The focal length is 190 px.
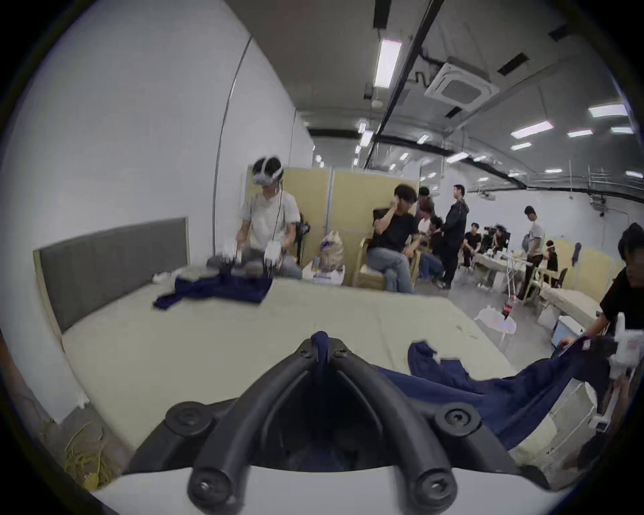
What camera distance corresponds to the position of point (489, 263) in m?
2.952

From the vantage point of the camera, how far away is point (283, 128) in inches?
115.56

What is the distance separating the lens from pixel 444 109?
463.3cm

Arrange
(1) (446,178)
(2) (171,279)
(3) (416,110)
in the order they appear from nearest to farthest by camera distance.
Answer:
(2) (171,279) → (3) (416,110) → (1) (446,178)

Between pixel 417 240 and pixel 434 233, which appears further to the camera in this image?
pixel 434 233

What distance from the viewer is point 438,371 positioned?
50.8 cm

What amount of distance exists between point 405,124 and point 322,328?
810.5 centimetres

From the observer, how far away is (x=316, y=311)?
0.900 m

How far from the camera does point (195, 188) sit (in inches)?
51.49

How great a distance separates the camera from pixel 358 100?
5361 millimetres

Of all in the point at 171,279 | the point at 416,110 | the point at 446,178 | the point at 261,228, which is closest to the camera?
the point at 171,279

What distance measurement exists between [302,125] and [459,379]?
5.263 meters

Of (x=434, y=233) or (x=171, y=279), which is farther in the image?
(x=434, y=233)

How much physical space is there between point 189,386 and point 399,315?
960mm

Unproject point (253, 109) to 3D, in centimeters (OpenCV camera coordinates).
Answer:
(-86.5, -187.3, 181.1)

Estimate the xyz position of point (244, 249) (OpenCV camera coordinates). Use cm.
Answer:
(-64.1, -7.1, 149.8)

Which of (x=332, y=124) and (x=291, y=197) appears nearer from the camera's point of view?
(x=291, y=197)

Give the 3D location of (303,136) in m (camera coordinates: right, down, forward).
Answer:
(-0.480, -3.199, 4.331)

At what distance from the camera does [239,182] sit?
1.995 m

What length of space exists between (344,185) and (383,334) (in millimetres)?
1722

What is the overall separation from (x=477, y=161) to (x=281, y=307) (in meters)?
8.908

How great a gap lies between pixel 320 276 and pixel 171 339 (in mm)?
1401

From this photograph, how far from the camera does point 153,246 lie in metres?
0.916
